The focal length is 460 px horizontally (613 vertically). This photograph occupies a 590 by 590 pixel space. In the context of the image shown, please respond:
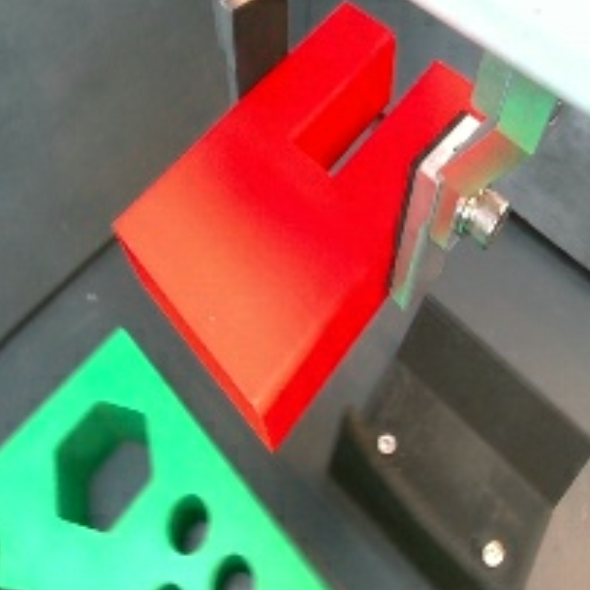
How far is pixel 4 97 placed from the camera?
301mm

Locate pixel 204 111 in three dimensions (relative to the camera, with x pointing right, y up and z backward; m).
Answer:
(-0.076, 0.116, -0.384)

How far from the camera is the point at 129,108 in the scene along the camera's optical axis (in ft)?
1.141

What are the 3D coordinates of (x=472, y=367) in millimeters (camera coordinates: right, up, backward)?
(115, -35, -294)

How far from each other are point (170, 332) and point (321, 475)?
13.0cm

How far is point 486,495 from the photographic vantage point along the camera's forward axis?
28.1cm

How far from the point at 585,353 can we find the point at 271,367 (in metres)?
0.311

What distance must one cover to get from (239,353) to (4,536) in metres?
0.182

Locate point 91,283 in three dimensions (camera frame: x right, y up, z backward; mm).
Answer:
(-152, 7, -339)

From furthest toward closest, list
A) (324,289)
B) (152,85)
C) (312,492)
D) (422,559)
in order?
(152,85)
(312,492)
(422,559)
(324,289)

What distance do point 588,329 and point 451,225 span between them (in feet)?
0.970

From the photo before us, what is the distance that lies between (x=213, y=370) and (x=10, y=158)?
0.844 ft

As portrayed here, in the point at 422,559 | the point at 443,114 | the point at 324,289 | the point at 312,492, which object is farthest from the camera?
the point at 312,492

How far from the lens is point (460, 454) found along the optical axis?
0.291m

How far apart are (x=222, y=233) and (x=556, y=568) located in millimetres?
265

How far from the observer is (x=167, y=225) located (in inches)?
5.28

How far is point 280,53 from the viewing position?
0.530ft

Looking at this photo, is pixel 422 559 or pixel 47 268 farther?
pixel 47 268

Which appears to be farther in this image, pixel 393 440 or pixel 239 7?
pixel 393 440

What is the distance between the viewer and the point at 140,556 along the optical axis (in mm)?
221

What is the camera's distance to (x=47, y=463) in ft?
0.778

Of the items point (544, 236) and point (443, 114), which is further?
point (544, 236)

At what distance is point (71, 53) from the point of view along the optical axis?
1.053ft
